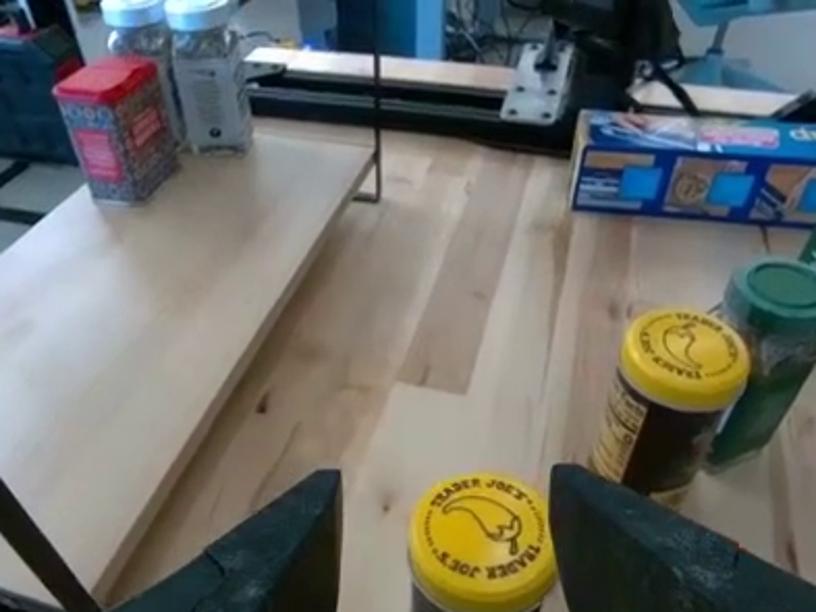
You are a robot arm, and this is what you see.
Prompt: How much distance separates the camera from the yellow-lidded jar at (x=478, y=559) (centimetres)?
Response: Estimated at 20.4 centimetres.

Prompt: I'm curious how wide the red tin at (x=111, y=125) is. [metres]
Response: That'd be about 0.076 metres.

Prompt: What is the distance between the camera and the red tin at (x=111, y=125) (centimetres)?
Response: 43.3 centimetres or so.

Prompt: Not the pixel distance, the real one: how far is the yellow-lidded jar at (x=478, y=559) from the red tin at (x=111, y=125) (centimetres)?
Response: Close to 37.6 centimetres.

